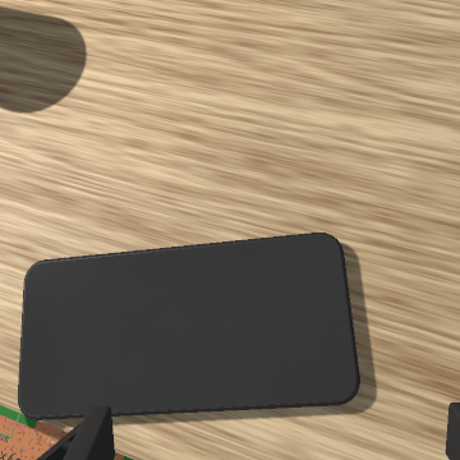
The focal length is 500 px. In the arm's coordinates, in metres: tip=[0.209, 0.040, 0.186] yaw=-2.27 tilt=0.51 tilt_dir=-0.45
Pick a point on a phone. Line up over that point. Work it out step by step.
Phone: pixel (189, 330)
Spot straight below the gripper: (290, 407)
Gap right in the picture ~ -0.043 m
Gap up in the picture ~ 0.033 m
Picture right, in the arm's axes = (cos(yaw), sin(yaw)) = (cos(-2.27), sin(-2.27)) = (-0.644, -0.765)
Picture up, in the arm's axes = (-sin(yaw), cos(yaw)) = (0.765, -0.644)
Move = gap right * picture right + gap up * picture up = -0.043 * (-0.644, -0.765) + 0.033 * (0.765, -0.644) = (0.053, 0.012) m
New position = tip + move = (0.209, 0.040) + (0.053, 0.012) = (0.262, 0.052) m
Length of the move = sqrt(0.053**2 + 0.012**2) = 0.054 m
Lined up already (within 0.02 m)? 0.054 >= 0.02, so no
